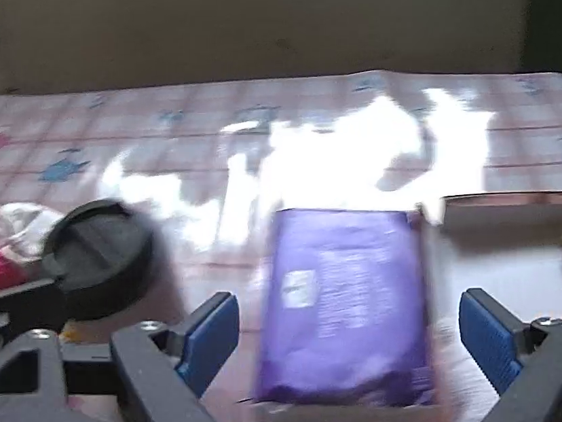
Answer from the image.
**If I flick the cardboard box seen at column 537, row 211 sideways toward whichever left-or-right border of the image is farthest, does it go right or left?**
left

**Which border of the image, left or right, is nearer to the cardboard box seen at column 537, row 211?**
right

